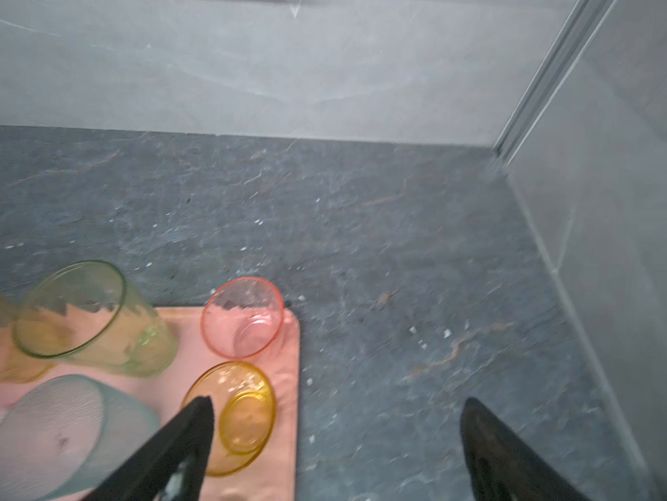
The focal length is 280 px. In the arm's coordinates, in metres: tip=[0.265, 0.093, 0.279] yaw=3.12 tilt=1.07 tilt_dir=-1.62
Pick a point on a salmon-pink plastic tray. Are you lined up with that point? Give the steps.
Salmon-pink plastic tray: pixel (266, 480)
Where the gripper would land, going straight down: (323, 443)
Offset right in the picture ≈ -0.058 m
Offset up in the picture ≈ -0.030 m
Picture right, in the arm's axes = (cos(yaw), sin(yaw)) = (cos(3.12), sin(3.12)) = (-1.000, 0.022)
Picture up, in the arm's axes = (-sin(yaw), cos(yaw)) = (-0.022, -1.000)
Move = offset right × picture right + offset up × picture up = -0.058 × (-1.000, 0.022) + (-0.030) × (-0.022, -1.000) = (0.059, 0.029) m
New position = tip + move = (0.265, 0.093) + (0.059, 0.029) = (0.324, 0.122) m
Distance to move = √(0.059² + 0.029²) = 0.066 m
Lined up (within 0.02 m)? 0.066 ≥ 0.02, so no
